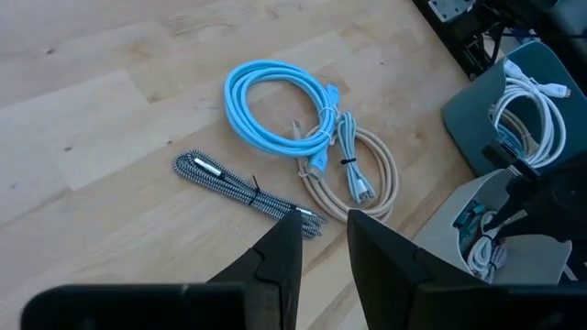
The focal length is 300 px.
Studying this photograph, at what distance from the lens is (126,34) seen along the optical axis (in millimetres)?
318

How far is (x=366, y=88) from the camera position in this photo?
17.53 inches

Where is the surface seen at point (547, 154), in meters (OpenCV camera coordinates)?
(0.398, -0.021, 0.465)

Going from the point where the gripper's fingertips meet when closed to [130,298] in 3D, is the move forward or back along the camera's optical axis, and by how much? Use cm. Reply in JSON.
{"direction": "back", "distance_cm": 7.4}

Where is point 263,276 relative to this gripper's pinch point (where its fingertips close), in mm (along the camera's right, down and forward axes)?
(-17, 3, -49)

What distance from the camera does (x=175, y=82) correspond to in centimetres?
32.4

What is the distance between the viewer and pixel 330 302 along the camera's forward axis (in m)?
0.32

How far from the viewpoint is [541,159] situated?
0.46 metres

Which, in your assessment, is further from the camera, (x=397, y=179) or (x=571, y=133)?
(x=571, y=133)

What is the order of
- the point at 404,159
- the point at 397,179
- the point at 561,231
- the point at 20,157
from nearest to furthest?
1. the point at 20,157
2. the point at 561,231
3. the point at 397,179
4. the point at 404,159

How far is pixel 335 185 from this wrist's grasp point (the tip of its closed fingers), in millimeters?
258

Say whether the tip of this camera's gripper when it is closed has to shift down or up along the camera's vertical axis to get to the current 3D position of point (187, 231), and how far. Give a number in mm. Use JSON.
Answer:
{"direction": "down", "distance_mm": 41}

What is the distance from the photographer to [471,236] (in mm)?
412

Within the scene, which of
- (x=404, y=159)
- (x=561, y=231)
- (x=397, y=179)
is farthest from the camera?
(x=404, y=159)

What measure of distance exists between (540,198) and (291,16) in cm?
38.2

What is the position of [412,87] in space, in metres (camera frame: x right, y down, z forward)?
(0.193, -0.134, 0.492)

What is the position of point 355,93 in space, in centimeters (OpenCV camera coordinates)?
(8.6, -10.8, 43.2)

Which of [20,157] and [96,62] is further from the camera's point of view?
[96,62]

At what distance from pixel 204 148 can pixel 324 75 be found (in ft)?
0.67

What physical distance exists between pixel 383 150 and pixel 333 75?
130 mm

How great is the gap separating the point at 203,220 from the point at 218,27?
0.24 meters

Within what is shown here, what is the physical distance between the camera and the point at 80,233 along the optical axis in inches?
9.75

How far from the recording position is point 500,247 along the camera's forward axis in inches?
17.15

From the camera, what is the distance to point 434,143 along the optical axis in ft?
1.54

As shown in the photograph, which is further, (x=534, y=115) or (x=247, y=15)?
(x=534, y=115)

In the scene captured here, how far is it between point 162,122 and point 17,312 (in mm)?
189

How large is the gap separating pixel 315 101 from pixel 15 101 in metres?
0.30
